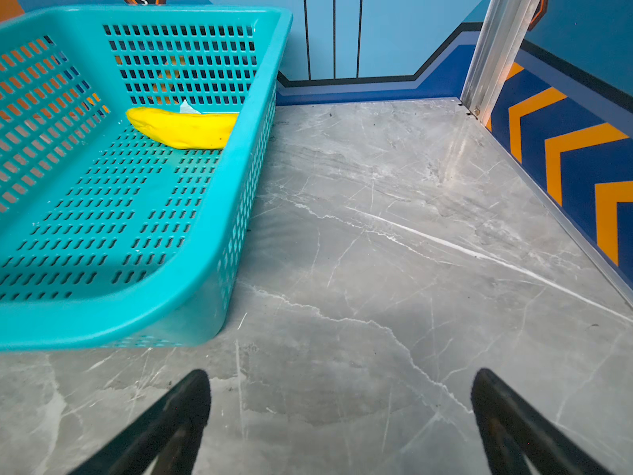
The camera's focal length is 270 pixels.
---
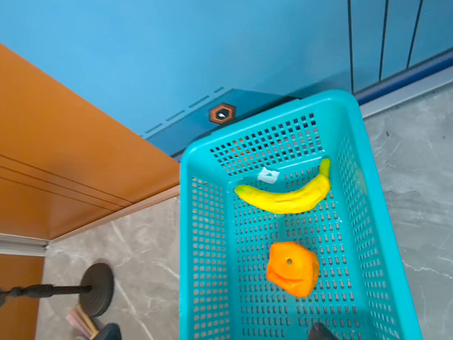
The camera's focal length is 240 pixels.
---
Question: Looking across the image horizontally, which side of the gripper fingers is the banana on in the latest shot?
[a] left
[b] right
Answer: b

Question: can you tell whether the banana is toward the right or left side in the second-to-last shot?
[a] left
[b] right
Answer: a

